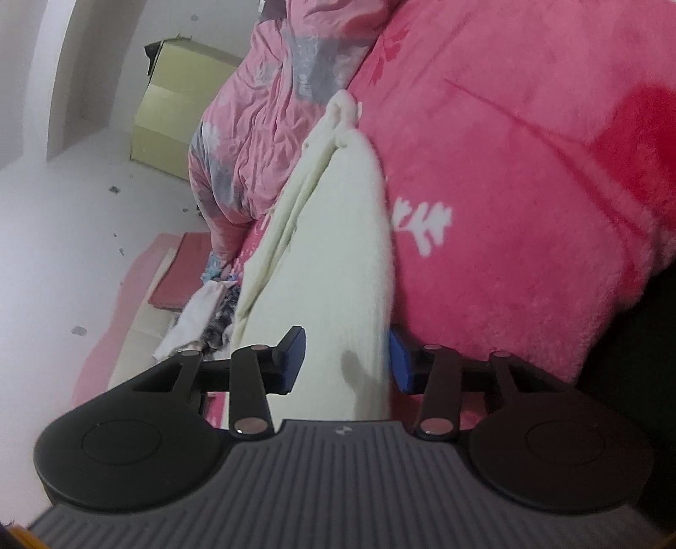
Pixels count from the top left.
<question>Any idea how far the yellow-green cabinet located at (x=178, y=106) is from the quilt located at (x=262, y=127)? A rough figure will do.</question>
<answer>Roughly 175 centimeters</answer>
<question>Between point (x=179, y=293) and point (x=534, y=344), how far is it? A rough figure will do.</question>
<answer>Roughly 166 centimeters</answer>
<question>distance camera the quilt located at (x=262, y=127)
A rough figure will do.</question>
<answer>Roughly 78 centimeters</answer>
